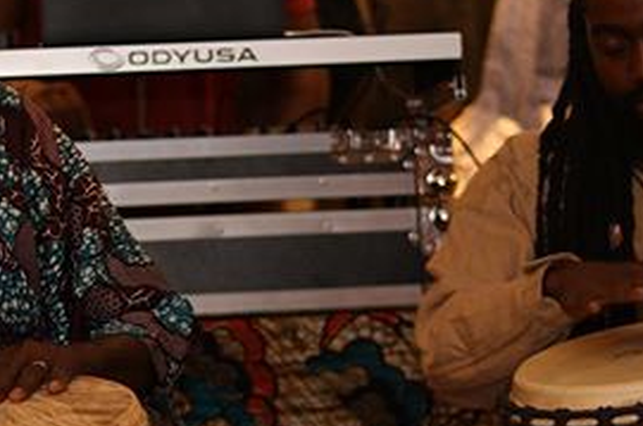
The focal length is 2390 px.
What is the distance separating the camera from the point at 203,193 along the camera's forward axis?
416cm

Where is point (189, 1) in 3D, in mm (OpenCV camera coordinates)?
(-230, -369, 4171)

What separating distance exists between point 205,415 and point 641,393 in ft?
4.41

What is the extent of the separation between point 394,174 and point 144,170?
0.44 m

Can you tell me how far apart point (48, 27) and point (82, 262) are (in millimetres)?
784

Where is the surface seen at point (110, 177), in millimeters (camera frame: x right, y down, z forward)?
(-370, -63, 4197)

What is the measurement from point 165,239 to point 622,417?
1296mm

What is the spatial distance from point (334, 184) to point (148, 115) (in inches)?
35.4

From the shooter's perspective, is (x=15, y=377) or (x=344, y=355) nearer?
(x=15, y=377)

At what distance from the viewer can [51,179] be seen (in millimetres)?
3527

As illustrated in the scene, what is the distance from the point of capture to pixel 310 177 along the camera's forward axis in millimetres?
4154

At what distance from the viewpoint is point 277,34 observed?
418 cm

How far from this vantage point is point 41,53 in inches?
161

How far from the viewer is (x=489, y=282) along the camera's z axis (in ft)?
11.9

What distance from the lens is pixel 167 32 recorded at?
4.16 meters

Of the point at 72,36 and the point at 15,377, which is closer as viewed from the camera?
the point at 15,377

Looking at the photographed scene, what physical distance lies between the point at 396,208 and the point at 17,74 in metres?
0.70

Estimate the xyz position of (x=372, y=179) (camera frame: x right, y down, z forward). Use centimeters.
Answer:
(9, -6, 414)

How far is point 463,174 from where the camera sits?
5.58 meters

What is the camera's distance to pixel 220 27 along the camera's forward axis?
164 inches

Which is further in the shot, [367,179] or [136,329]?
[367,179]
